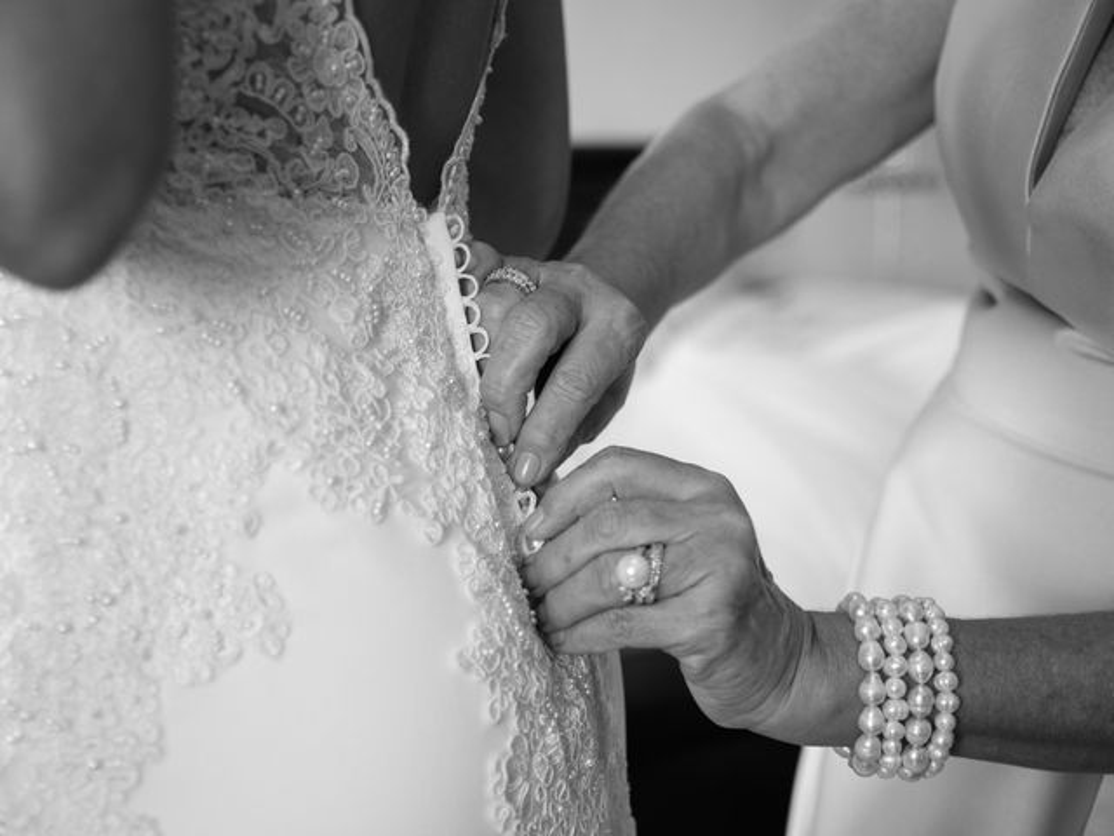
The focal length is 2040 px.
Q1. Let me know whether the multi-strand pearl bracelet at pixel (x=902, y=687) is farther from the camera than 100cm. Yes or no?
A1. No

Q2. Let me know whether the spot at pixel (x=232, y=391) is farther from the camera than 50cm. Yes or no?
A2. Yes

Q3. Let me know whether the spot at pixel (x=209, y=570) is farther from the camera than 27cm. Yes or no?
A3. Yes

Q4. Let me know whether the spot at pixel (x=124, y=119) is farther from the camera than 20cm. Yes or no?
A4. Yes

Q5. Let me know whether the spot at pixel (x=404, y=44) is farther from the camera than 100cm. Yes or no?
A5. No

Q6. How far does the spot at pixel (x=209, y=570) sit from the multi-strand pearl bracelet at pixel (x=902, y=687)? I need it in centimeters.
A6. approx 26.0cm

